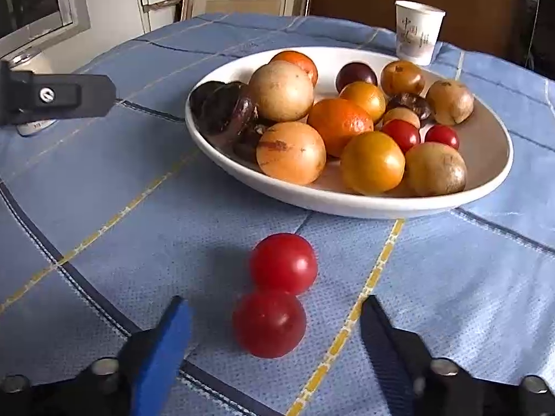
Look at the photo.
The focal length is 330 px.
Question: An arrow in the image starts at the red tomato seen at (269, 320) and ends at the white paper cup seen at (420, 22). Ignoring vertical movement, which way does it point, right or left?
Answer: right

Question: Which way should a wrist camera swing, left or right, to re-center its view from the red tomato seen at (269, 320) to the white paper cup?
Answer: right

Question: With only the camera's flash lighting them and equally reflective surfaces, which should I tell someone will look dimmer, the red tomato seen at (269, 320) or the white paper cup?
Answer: the white paper cup

